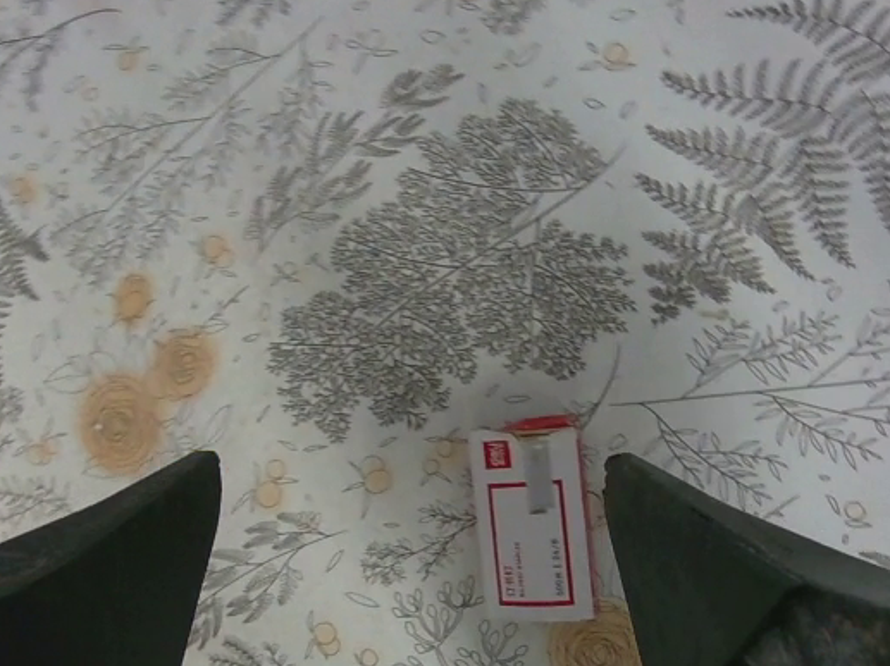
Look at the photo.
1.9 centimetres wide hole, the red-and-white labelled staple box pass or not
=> no
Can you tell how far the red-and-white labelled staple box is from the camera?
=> 23.2 centimetres
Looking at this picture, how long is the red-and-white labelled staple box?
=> 6.8 centimetres
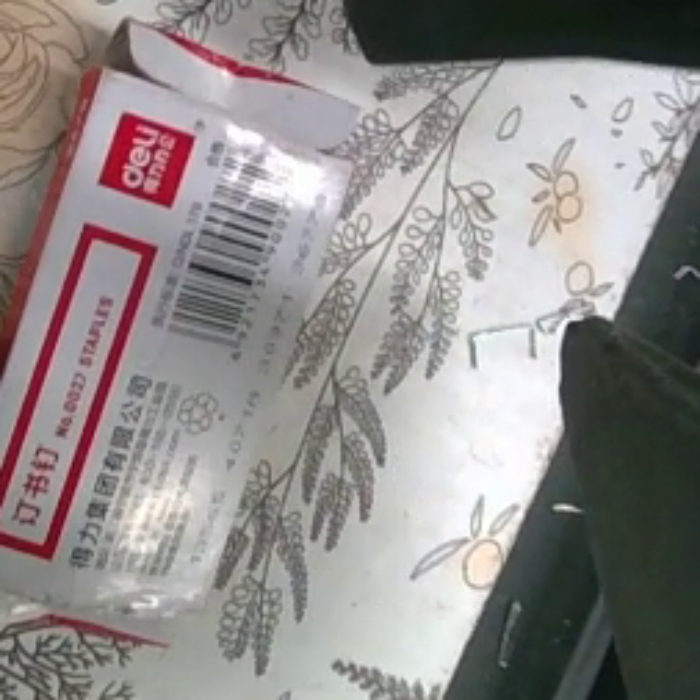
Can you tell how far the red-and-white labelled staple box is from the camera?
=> 14.3 centimetres
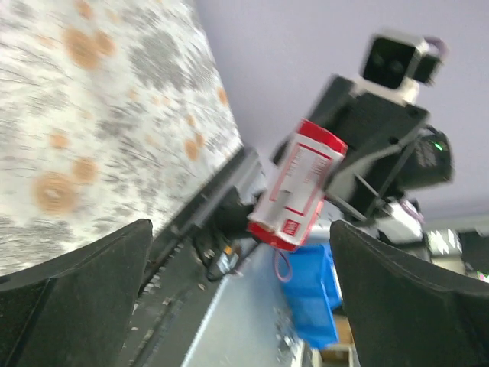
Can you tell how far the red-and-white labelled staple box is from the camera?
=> 19.1 centimetres
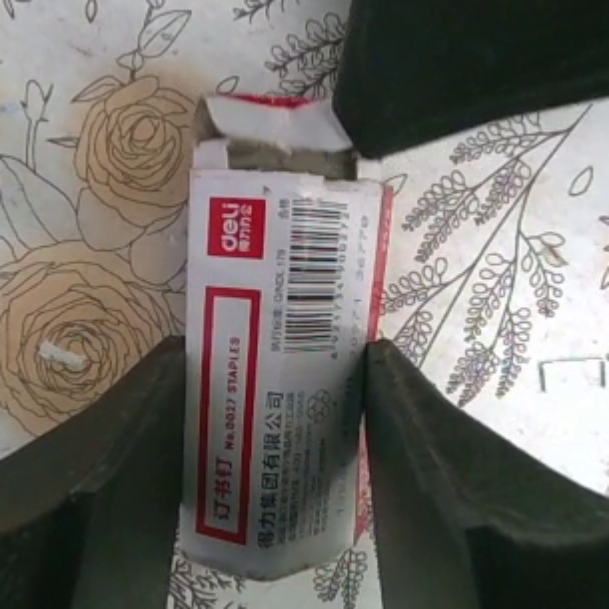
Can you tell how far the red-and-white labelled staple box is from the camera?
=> 12.8 centimetres
